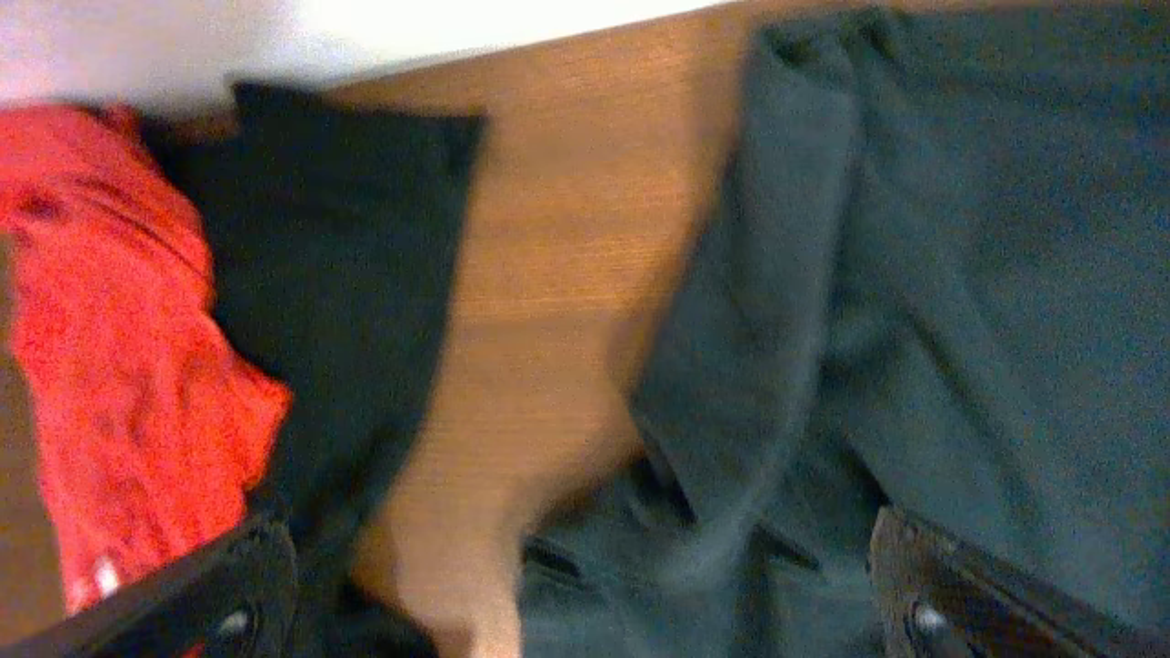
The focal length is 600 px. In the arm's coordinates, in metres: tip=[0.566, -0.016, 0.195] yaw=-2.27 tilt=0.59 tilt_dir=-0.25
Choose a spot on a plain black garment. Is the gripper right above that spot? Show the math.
Plain black garment: at (907, 357)
Spot straight below the gripper: (698, 428)
Gap right in the picture ≈ 0.093 m
Gap up in the picture ≈ 0.034 m
Picture right, in the arm's axes = (cos(yaw), sin(yaw)) = (cos(-2.27), sin(-2.27)) = (-0.644, -0.765)
Picture up, in the arm's axes = (-sin(yaw), cos(yaw)) = (0.765, -0.644)
Move = gap right · picture right + gap up · picture up = 0.093 · (-0.644, -0.765) + 0.034 · (0.765, -0.644) = (-0.034, -0.093) m
Goal = tip + move = (0.566, -0.016) + (-0.034, -0.093) = (0.532, -0.109) m
Length of the move = √((-0.034)² + (-0.093)²) = 0.099 m
Lined up (within 0.02 m)? 0.099 ≥ 0.02, so no
